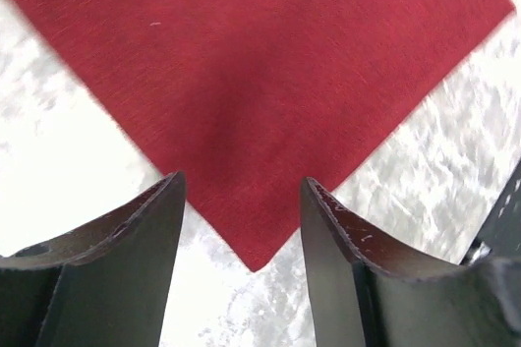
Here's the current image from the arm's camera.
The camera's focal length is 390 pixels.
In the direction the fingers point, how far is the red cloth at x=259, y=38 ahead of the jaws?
Approximately 117 mm.
